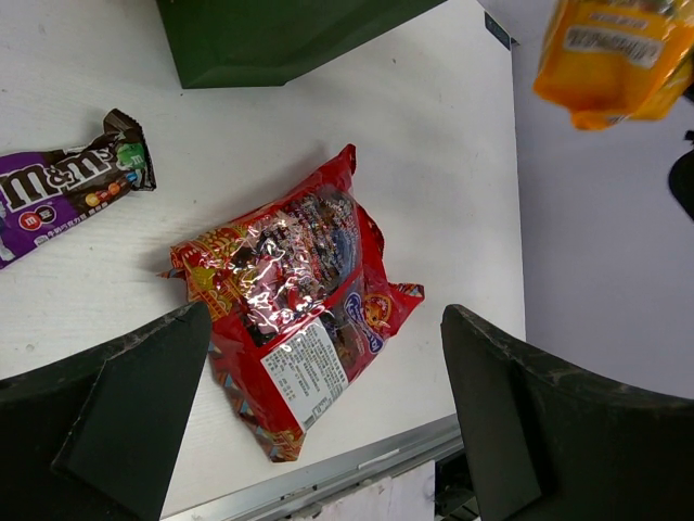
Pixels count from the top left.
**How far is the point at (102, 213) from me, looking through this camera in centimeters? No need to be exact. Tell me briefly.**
30 cm or so.

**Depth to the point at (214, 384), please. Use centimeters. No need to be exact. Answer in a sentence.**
It's roughly 35 cm from the lens.

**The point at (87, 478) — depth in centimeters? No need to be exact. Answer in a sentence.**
The depth is 8 cm.

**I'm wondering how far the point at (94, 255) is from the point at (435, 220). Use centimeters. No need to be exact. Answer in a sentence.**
I'd say 44 cm.

